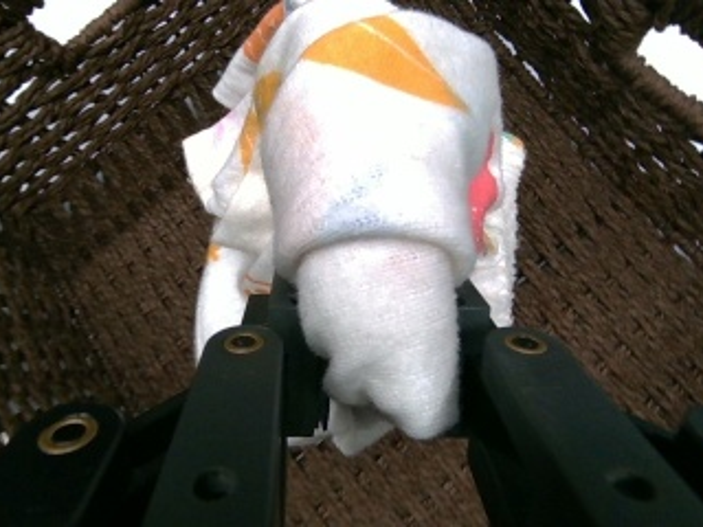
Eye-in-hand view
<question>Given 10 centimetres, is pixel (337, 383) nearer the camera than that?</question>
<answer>Yes</answer>
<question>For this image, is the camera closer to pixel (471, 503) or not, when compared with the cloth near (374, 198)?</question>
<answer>No</answer>
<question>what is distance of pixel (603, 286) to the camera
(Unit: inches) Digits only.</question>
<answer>8.5</answer>
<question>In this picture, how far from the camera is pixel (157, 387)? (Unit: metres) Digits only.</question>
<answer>0.230</answer>
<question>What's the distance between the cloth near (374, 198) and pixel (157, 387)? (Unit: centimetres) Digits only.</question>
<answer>19.8</answer>
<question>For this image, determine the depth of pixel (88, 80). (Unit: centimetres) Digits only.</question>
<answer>20.0</answer>
